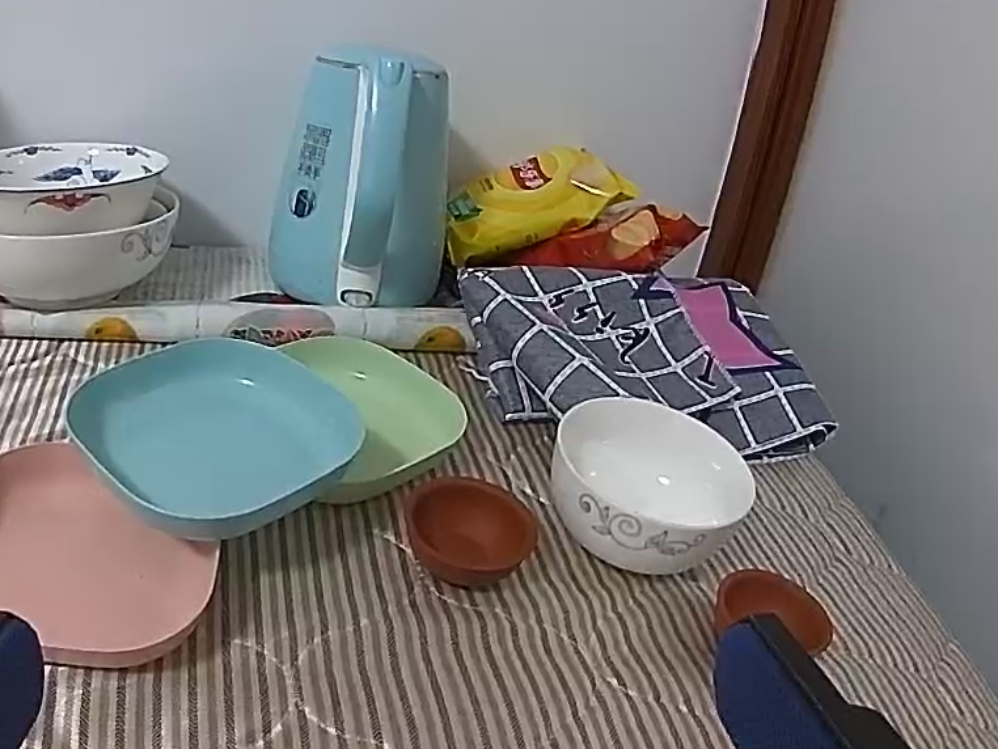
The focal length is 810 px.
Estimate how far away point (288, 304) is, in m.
0.597
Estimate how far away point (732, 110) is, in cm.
76.7
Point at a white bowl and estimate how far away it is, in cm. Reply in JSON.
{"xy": [673, 469], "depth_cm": 47.2}
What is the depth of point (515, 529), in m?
0.425
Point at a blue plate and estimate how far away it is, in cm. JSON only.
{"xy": [215, 439], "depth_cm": 42.9}
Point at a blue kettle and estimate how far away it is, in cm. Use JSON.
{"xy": [362, 190], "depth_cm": 53.2}
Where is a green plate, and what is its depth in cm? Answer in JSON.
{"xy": [411, 415], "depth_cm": 52.0}
